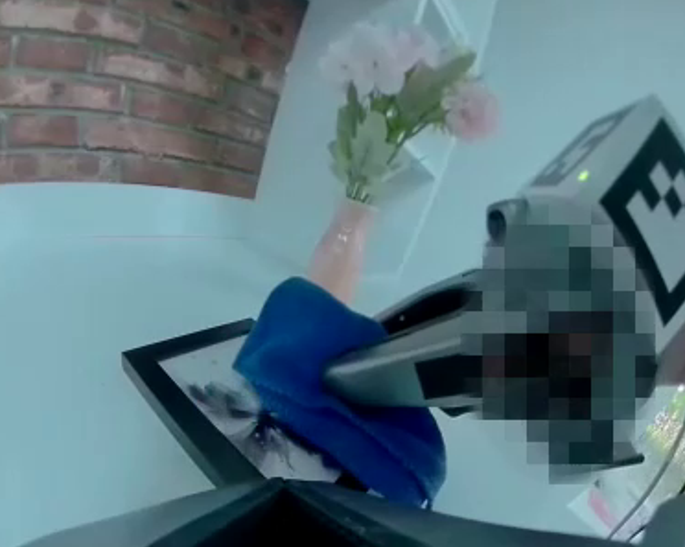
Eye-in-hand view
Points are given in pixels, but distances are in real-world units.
Can you estimate how far the spot at pixel column 203, row 404 is from the spot at pixel column 26, row 411?
About 9.8 centimeters, straight-line.
Does this frame include the cloth?
Yes.
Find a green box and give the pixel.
This image doesn't seem to have a green box in it.
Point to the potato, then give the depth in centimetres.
I can't see the potato here.
How far away does the spot at pixel column 273, row 144 sit from the point where this was shot?
Roughly 50.5 centimeters from the viewpoint.
